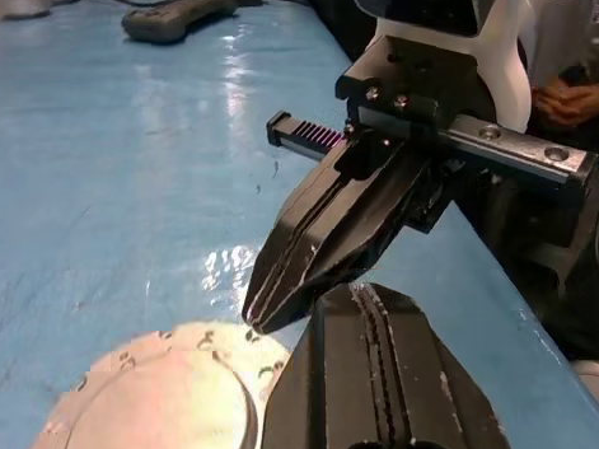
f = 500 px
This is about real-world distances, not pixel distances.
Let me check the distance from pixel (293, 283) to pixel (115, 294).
About 18 centimeters
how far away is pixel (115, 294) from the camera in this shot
About 28 centimeters
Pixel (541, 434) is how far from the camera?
About 20 centimeters
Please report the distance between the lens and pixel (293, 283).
About 14 centimeters
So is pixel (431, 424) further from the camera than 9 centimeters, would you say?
No
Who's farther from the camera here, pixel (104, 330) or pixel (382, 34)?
Pixel (104, 330)
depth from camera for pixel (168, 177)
About 39 centimeters
